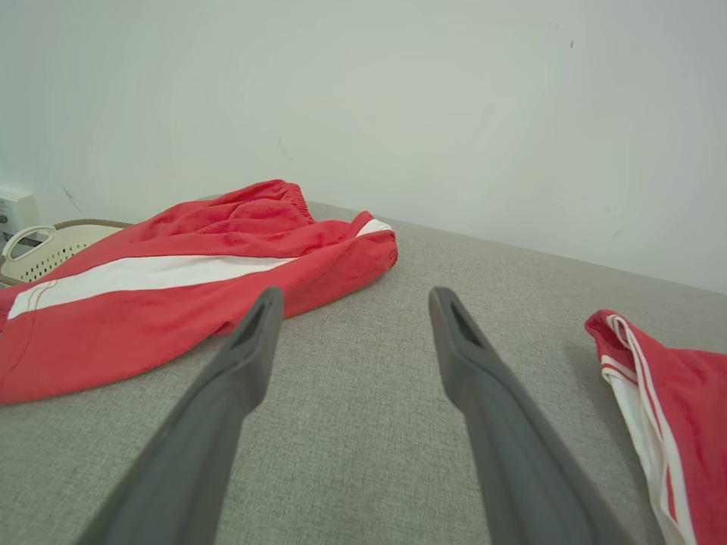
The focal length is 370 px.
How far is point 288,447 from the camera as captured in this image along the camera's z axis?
0.18 meters

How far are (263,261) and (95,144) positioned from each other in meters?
0.60

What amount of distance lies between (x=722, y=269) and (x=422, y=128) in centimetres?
53.5

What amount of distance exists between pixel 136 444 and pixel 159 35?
62.3 cm

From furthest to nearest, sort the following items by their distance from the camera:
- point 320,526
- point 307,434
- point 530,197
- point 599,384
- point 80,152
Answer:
point 80,152, point 530,197, point 599,384, point 307,434, point 320,526

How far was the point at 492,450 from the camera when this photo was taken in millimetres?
66

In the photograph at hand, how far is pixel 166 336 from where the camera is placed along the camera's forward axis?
215 millimetres

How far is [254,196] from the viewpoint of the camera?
39.3cm

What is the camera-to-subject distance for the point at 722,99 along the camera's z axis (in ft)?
1.58

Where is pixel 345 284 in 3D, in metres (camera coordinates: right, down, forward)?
(-0.013, 0.008, 0.272)

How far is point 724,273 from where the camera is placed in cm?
59.2

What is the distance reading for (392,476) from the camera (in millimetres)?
181

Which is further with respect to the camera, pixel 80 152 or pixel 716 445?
pixel 80 152

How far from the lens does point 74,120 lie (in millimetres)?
630

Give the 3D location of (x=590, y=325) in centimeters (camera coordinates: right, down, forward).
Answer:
(15.0, 3.5, 24.9)

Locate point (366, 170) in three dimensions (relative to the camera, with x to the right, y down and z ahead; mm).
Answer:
(3, -166, 597)

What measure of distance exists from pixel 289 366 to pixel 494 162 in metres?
0.48

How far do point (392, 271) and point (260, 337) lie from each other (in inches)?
9.56

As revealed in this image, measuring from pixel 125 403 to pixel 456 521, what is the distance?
0.17m

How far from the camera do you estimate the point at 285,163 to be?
61.1cm

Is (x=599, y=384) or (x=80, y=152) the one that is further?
(x=80, y=152)

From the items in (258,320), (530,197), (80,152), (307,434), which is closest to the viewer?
(258,320)

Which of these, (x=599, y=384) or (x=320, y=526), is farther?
(x=599, y=384)
